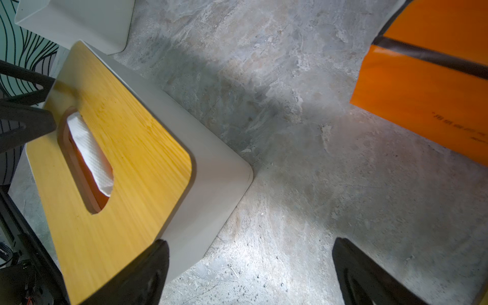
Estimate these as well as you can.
If the image were flipped horizontally, which would be further left, the white tissue at pixel [94, 157] or the orange pack at pixel [422, 84]?
Answer: the orange pack
To get farther from the white tissue at pixel [94, 157], which way should the gripper slide sideways in the camera's view, right or left?
Answer: right
Is the orange pack at pixel [422, 84]'s pixel x-coordinate less than half the image width?
Answer: no
Once the picture is rotated 180 degrees, which would have the larger top-origin y pixel value, the white tissue at pixel [94, 157] or the orange pack at pixel [422, 84]?
Answer: the orange pack
If the camera moved only as far as the orange pack at pixel [422, 84] is away, would it still fall short of the white tissue at pixel [94, 157]?
Answer: yes
